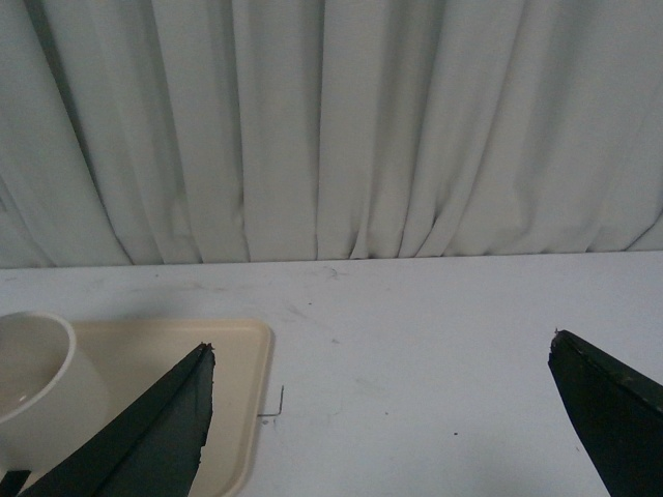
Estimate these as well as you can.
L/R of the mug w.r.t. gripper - Left.
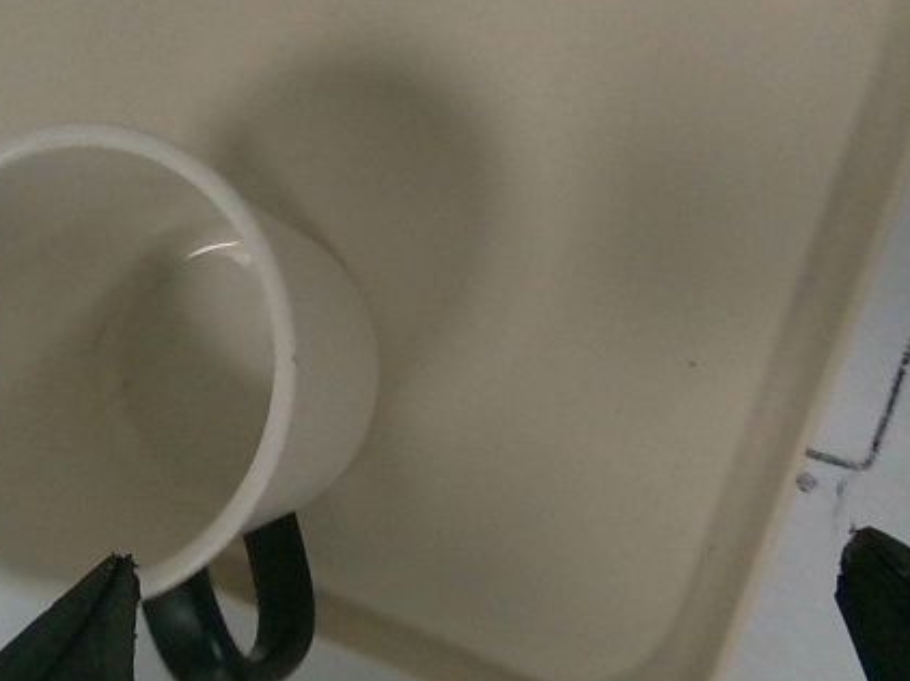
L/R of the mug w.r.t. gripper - Left.
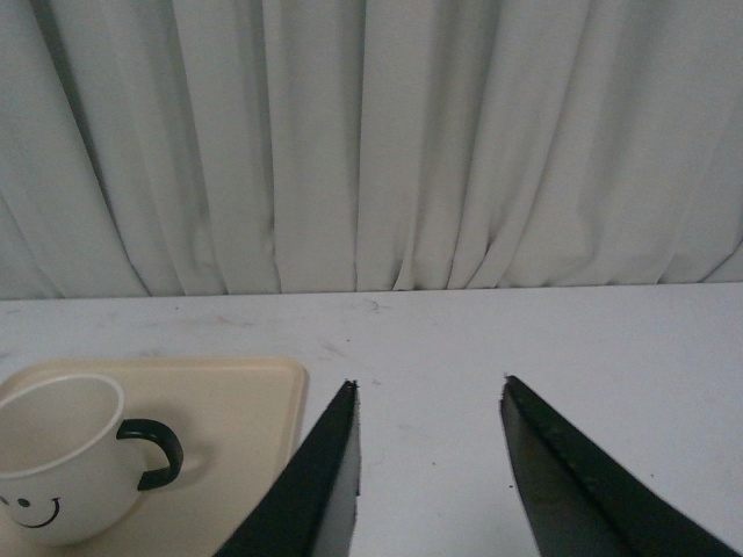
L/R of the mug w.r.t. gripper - Left.
